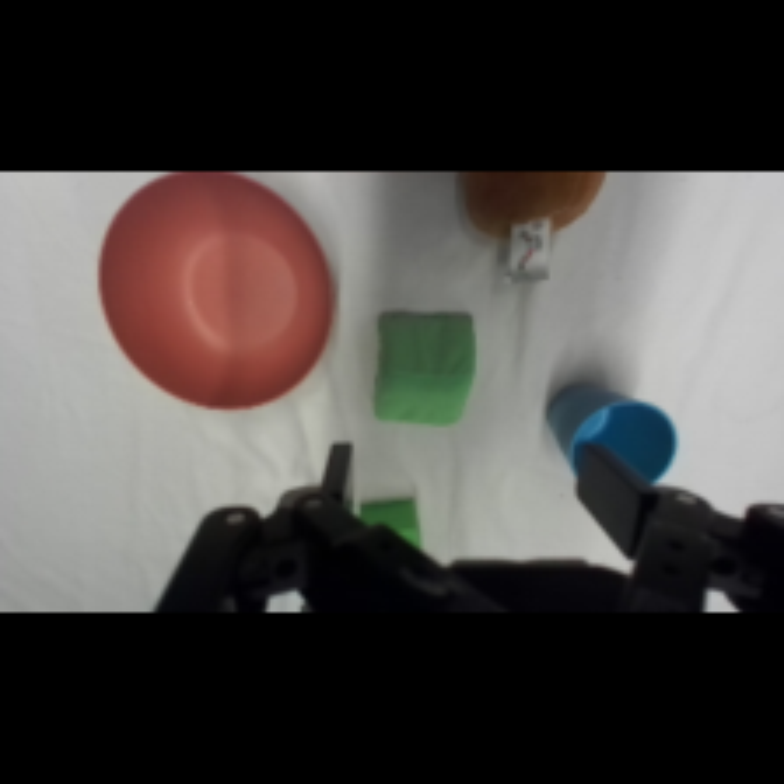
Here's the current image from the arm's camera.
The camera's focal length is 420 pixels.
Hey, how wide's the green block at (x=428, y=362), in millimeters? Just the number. 79
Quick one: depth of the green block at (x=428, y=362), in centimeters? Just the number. 35.0
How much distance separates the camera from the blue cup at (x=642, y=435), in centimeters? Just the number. 35.2
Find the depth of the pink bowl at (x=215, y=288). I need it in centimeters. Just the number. 37.1
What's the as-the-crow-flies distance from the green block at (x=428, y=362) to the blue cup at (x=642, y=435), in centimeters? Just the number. 18.8
